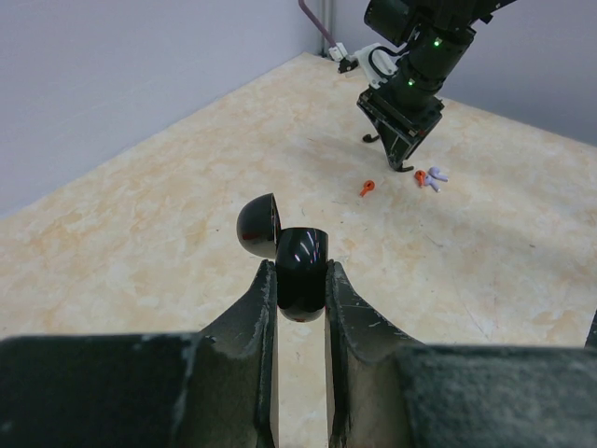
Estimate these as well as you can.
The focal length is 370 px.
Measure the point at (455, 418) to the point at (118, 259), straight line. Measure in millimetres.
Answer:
Best guess: 514 mm.
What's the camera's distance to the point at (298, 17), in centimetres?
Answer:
Estimated at 81.4 cm.
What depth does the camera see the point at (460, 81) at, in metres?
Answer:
I'd estimate 0.749 m.
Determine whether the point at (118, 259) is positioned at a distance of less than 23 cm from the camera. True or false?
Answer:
False
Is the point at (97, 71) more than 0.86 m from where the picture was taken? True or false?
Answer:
False
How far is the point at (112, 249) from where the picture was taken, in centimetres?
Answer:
I'd estimate 48.6 cm.
